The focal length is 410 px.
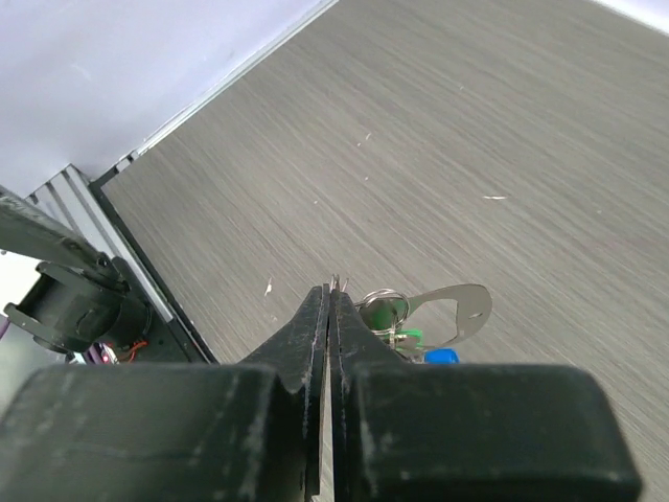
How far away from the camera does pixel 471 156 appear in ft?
1.67

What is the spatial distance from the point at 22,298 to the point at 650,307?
1.990 feet

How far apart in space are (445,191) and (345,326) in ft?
1.40

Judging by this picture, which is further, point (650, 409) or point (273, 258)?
point (273, 258)

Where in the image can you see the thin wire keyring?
[383, 300]

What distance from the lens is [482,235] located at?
0.47 m

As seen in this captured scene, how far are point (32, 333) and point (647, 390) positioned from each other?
0.57 metres

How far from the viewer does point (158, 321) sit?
0.50 meters

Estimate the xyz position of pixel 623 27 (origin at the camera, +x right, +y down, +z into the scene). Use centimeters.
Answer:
(38.1, -29.5, 53.7)

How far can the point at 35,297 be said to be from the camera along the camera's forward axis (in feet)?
1.24

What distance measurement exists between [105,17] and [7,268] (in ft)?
1.20

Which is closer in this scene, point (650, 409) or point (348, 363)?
point (348, 363)

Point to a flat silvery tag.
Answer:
(462, 309)

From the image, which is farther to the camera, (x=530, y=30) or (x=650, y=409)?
(x=530, y=30)

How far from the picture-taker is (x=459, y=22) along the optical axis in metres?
0.60

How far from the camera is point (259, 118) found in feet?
1.98

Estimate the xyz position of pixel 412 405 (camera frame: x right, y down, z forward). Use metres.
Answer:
(0.006, 0.012, 0.032)

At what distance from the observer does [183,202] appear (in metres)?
0.57

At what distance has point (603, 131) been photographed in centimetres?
48.7
